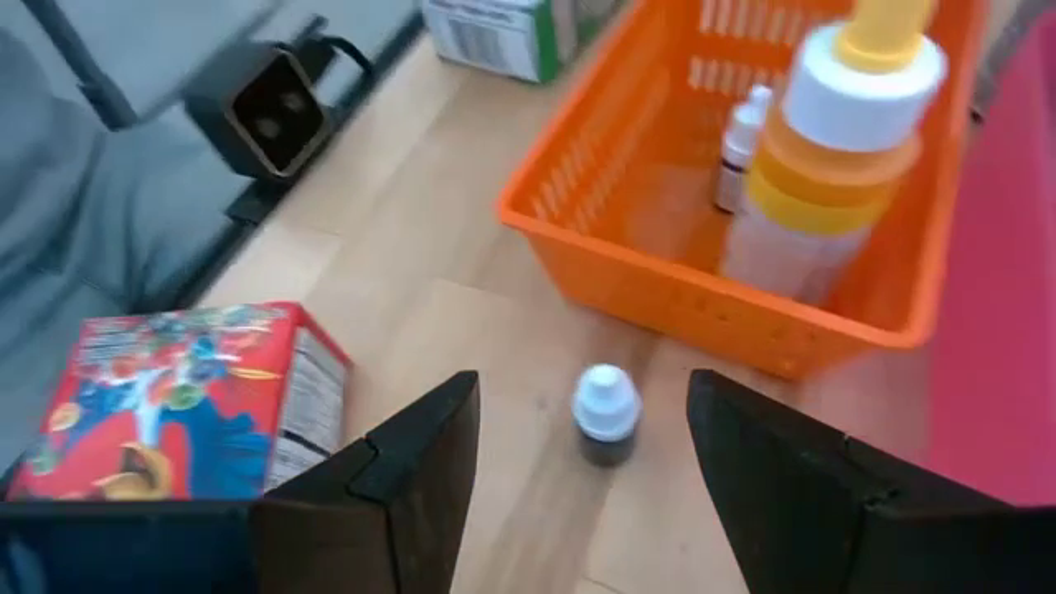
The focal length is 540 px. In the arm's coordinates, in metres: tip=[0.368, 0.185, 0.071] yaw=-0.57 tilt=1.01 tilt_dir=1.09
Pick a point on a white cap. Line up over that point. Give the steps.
White cap: pixel (603, 411)
Where the gripper would land: (598, 493)
Gap right in the image ~ 0.004 m
Gap up in the image ~ 0.009 m
Image right, in the arm's axes = (cos(yaw), sin(yaw)) = (cos(-0.57), sin(-0.57)) = (0.842, -0.540)
Image up, in the arm's axes = (-sin(yaw), cos(yaw)) = (0.540, 0.842)
Move = gap right * image right + gap up * image up = 0.004 * (0.842, -0.540) + 0.009 * (0.540, 0.842) = (0.008, 0.005) m
Target = tip + move = (0.368, 0.185) + (0.008, 0.005) = (0.376, 0.190) m
Distance to move = sqrt(0.008**2 + 0.005**2) = 0.009 m
Lined up before moving (within 0.02 m)? 0.009 < 0.02, so yes
